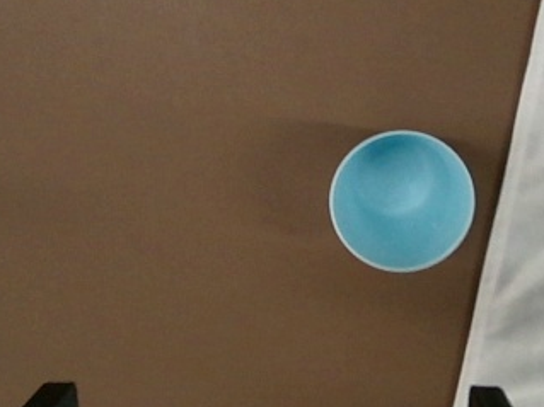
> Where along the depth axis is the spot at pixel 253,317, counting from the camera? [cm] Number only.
46.3
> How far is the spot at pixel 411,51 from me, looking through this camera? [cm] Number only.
41.4
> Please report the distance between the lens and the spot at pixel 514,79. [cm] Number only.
41.0
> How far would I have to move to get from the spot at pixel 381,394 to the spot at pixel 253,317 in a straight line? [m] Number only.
0.105
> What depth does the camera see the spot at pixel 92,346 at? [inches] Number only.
18.9
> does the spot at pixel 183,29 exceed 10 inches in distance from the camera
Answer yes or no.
Yes.
